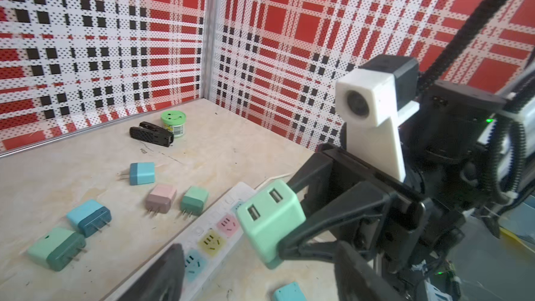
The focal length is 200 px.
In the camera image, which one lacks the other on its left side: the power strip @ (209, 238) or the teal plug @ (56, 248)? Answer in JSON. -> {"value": "the teal plug"}
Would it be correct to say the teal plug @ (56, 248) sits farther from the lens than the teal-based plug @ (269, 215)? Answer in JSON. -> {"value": "yes"}
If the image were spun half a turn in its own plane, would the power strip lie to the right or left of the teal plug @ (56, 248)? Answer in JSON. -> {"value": "left"}
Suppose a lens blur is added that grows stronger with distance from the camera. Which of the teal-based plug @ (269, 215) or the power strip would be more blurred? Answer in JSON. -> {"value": "the power strip"}
